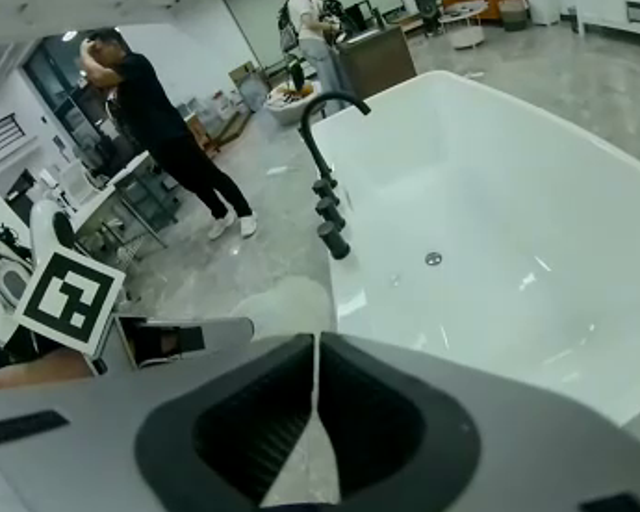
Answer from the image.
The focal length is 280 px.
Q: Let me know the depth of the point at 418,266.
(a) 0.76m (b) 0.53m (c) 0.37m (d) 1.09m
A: (d)
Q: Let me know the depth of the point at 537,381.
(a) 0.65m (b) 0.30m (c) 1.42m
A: (a)
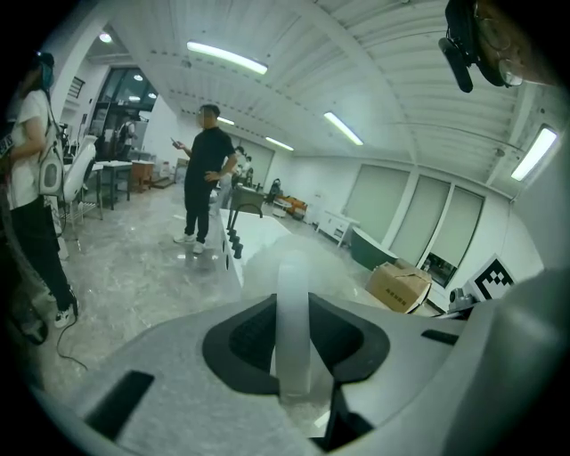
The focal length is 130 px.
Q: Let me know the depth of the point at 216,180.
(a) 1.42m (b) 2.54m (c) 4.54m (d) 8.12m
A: (a)
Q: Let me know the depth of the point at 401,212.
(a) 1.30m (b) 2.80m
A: (b)
